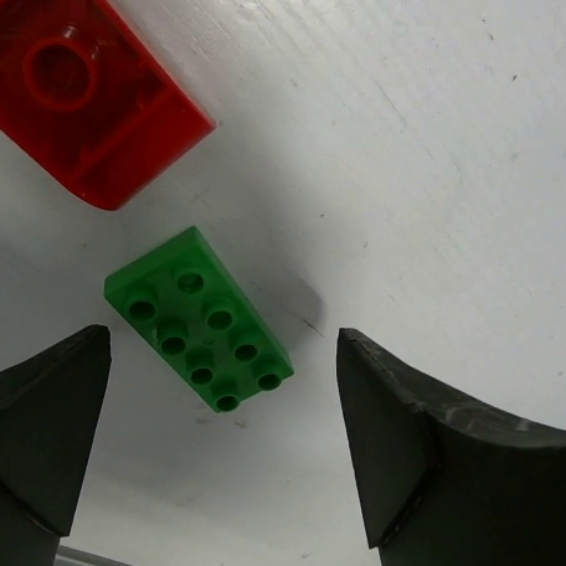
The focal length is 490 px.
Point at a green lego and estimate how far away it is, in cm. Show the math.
Location: (176, 296)
Opposite edges: (161, 354), (243, 296)
Size in the image = sqrt((243 - 161)^2 + (354 - 296)^2) = 100 px
Actual size ≈ 3.0 cm
Depth = focal length * actual size / size in the image = 490 * 3.0 / 100 = 14.7 cm
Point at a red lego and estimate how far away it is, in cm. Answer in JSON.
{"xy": [39, 53], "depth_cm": 9.2}
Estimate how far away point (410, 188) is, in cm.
14.5
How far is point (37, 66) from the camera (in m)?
0.094
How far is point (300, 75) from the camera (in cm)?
12.1
